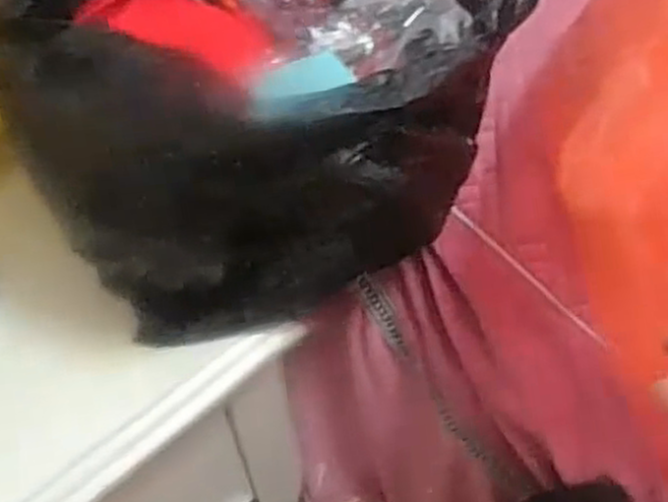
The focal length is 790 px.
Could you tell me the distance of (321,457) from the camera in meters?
0.68

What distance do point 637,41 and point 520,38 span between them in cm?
16.7

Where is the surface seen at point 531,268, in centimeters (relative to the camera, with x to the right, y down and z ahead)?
(13.5, 1.2, 52.0)

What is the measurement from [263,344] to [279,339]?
0.01 metres

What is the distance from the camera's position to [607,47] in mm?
488

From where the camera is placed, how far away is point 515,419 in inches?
20.04

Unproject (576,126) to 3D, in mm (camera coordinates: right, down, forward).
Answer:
(134, -68, 421)

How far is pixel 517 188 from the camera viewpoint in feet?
1.77

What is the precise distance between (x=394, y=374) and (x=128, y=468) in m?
0.20

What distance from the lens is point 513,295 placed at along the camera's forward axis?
51.3cm

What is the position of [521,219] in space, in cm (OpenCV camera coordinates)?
(13.1, -2.1, 53.0)

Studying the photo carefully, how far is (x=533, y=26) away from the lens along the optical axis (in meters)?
0.65

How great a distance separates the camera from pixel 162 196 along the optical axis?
43.0cm

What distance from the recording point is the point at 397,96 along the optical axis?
14.27 inches

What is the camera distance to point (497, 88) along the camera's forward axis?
0.59 metres
